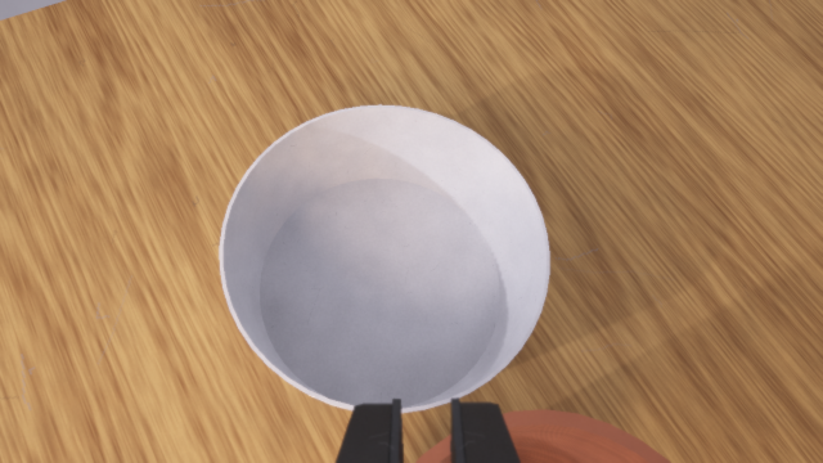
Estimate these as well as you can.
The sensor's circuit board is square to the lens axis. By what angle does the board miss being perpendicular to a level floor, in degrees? approximately 66°
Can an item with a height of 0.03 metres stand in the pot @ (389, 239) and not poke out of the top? yes
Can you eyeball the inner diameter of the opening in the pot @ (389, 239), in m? approximately 0.10 metres
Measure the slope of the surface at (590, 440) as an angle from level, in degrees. approximately 81°
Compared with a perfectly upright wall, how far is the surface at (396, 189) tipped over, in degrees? approximately 90°
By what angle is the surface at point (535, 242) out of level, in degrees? approximately 87°
